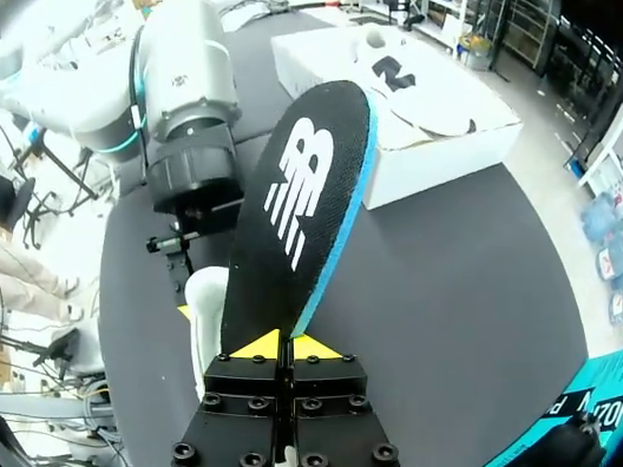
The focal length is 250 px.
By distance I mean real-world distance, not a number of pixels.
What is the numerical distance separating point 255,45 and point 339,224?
79.9 cm

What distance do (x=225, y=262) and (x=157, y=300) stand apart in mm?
107

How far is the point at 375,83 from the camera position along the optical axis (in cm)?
40.5

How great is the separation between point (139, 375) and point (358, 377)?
298 mm

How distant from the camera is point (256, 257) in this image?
0.126m

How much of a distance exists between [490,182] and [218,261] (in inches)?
16.32

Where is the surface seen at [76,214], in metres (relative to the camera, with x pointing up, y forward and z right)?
(0.191, 1.386, -1.946)

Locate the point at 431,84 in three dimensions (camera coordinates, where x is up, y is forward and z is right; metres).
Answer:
(0.240, 0.317, 0.198)

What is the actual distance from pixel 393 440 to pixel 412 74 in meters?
0.503

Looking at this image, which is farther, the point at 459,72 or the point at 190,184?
the point at 459,72

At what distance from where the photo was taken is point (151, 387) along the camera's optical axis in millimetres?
213

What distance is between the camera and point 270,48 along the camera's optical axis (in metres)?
0.576

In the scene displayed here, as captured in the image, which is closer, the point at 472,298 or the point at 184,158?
the point at 184,158

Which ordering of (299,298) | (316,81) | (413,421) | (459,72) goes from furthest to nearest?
(459,72), (316,81), (413,421), (299,298)

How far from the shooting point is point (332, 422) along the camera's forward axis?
0.060 meters

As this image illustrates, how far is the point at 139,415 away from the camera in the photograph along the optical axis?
0.193 metres

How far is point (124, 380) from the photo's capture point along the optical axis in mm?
214

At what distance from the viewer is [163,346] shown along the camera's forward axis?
0.780 feet

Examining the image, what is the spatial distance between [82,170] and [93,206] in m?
0.327

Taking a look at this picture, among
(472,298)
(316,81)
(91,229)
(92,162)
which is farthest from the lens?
(91,229)

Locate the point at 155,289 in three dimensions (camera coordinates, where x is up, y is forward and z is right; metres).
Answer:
(-0.072, 0.271, -0.201)

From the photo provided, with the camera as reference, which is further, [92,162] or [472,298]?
[92,162]

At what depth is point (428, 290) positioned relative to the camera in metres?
0.254
